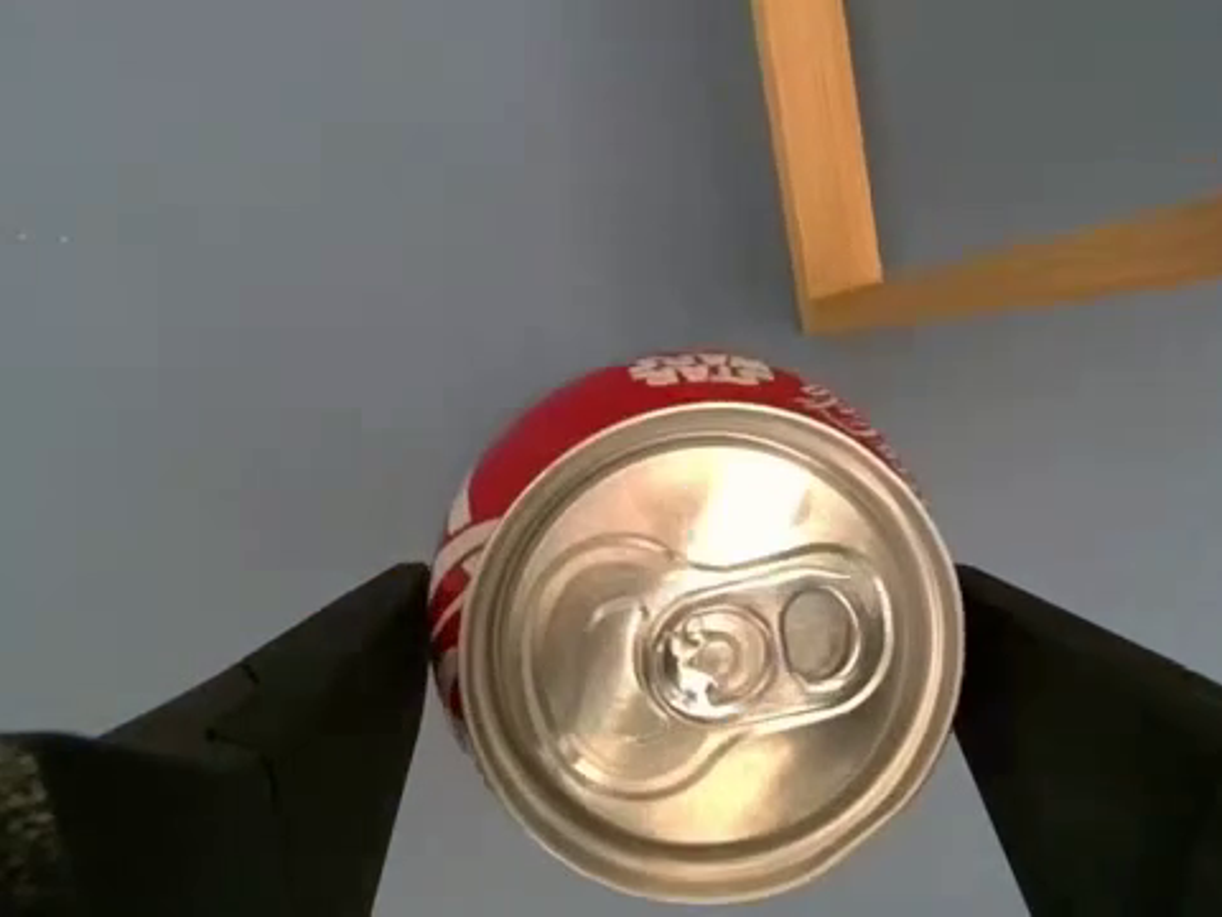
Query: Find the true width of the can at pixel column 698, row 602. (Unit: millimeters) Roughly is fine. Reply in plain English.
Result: The real width of the can at pixel column 698, row 602 is roughly 53 mm.
